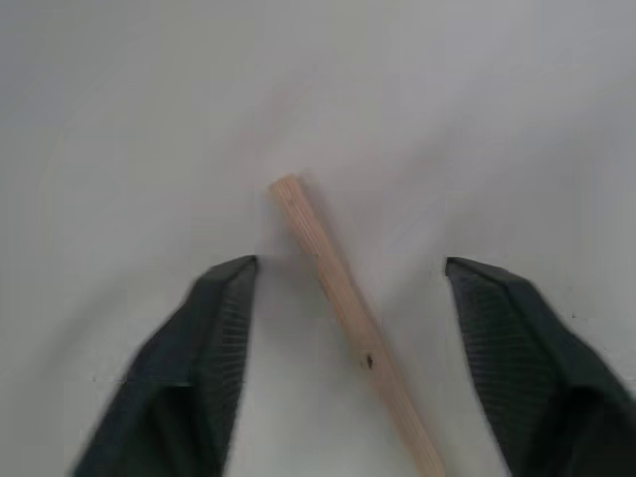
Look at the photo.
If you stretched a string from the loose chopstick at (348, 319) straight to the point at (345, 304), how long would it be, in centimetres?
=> approx 0.4 centimetres
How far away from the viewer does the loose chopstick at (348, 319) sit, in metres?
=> 0.102 metres, roughly.
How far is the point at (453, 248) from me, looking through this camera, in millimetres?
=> That's 105 millimetres.
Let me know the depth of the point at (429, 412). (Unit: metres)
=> That's 0.105 metres.
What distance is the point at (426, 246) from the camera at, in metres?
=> It's 0.104 metres away.
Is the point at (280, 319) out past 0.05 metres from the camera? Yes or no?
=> Yes
